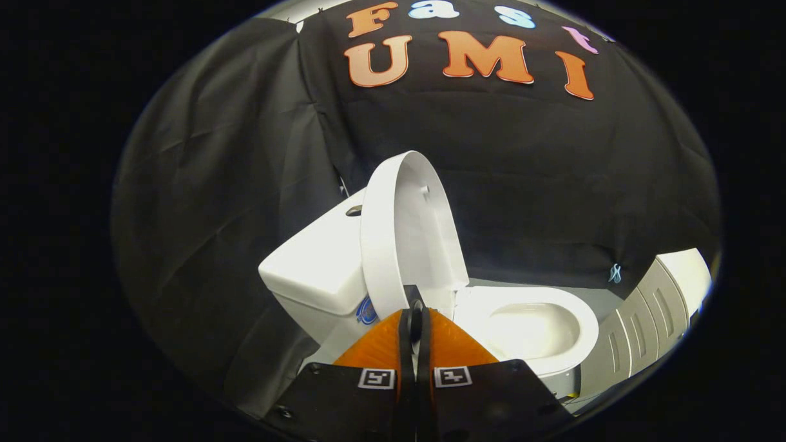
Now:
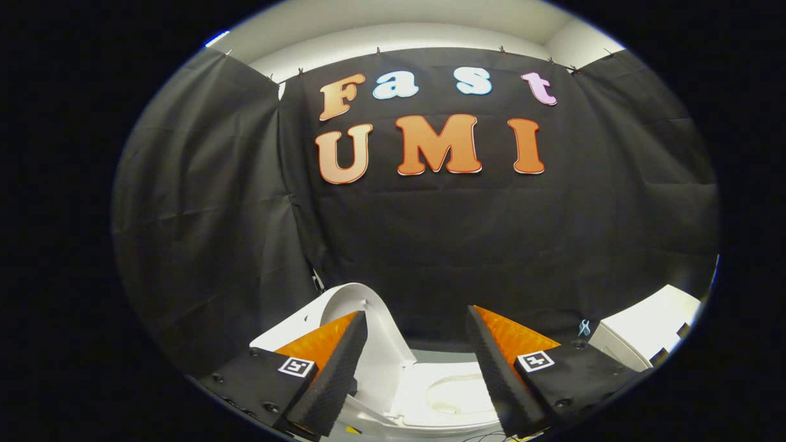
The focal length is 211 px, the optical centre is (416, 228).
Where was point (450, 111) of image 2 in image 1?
[496, 33]
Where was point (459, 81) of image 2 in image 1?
[501, 14]
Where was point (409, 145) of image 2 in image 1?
[455, 52]
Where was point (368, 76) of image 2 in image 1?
[401, 3]
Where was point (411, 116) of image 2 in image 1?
[455, 31]
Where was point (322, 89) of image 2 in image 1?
[349, 16]
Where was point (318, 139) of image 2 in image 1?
[347, 51]
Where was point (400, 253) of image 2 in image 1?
[443, 159]
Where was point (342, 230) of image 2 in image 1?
[376, 136]
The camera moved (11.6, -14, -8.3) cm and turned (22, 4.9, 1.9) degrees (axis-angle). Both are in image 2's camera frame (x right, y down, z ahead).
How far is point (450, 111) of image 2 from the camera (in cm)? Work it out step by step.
Same point in image 1: (496, 33)
Lens distortion: too large to triangulate
Depth by eye ≈ 96.1 cm
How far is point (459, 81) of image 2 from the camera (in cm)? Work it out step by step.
Same point in image 1: (501, 14)
Lens distortion: too large to triangulate
Depth by eye ≈ 94.4 cm
